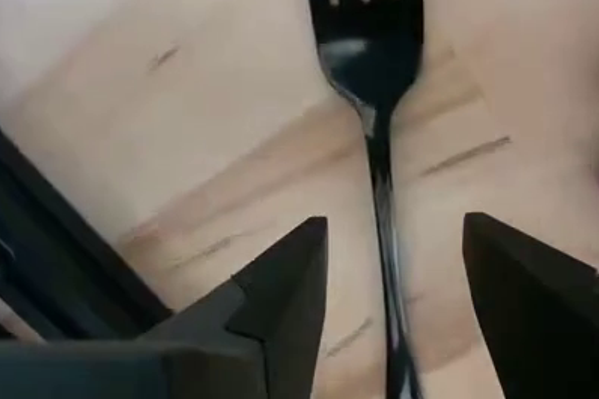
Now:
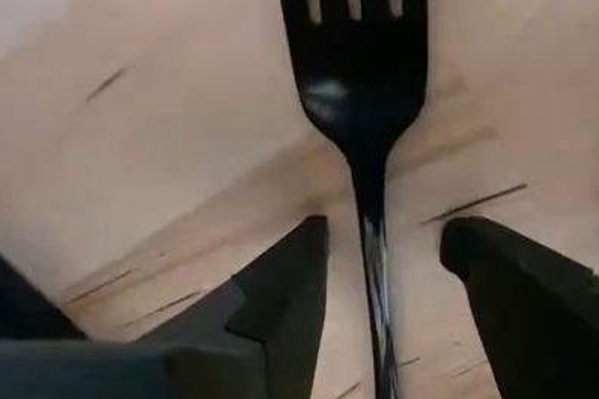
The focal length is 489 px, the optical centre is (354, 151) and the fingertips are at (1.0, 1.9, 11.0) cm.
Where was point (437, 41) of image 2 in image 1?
[430, 16]
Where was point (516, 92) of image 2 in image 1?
[497, 58]
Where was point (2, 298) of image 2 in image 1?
[72, 238]
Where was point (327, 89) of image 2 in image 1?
[345, 57]
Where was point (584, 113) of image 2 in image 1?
[553, 74]
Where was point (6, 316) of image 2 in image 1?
[77, 253]
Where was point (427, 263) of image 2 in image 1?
[431, 205]
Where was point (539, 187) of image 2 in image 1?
[520, 138]
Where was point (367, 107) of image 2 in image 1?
[373, 75]
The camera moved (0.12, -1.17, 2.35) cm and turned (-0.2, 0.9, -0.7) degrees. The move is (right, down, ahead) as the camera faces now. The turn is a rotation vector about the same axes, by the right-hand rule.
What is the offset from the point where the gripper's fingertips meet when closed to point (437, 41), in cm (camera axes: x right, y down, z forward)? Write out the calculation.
Same point in image 1: (430, 16)
Lens distortion: small
With the camera's turn undone = (430, 16) rotated by (0.2, -0.9, 0.7) degrees = (424, 15)
Shift in y = 15 - 41 = -26 px
Pixels from centre = 15 - 151 = -136 px
Depth = (focal length * move down - pixels from centre * move ahead) / shift = (489 * (-1.17) - (-136) * 2.35) / (-26) = (-572.13 - (-319.6)) / (-26) = -252.53 / (-26) = 9.7 cm
Right of the camera = (x - centre x) * depth / focal length = (437 - 354) * 9.7 / 489 = 1.6 cm
Down from the camera = (y - centre y) * depth / focal length = (41 - 151) * 9.7 / 489 = -2.2 cm
Offset = (right, down, depth) - fingertips = (1.6, -2.2, 9.7) - (1.0, 1.9, 11.0) = (0.6, -4.1, -1.3) cm
Between the fingers? no
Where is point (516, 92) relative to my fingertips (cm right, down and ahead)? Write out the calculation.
Same point in image 1: (497, 58)
Lens distortion: small
With the camera's turn undone = (497, 58) rotated by (0.2, -0.9, 0.7) degrees = (490, 58)
Shift in y = 58 - 92 = -34 px
Pixels from centre = 58 - 151 = -93 px
Depth = (focal length * move down - pixels from centre * move ahead) / shift = (489 * (-1.17) - (-93) * 2.35) / (-34) = (-572.13 - (-218.55)) / (-34) = -353.58 / (-34) = 10.4 cm
Right of the camera = (x - centre x) * depth / focal length = (516 - 354) * 10.4 / 489 = 3.4 cm
Down from the camera = (y - centre y) * depth / focal length = (92 - 151) * 10.4 / 489 = -1.3 cm
Offset = (right, down, depth) - fingertips = (3.4, -1.3, 10.4) - (1.0, 1.9, 11.0) = (2.4, -3.2, -0.6) cm
Between the fingers? no
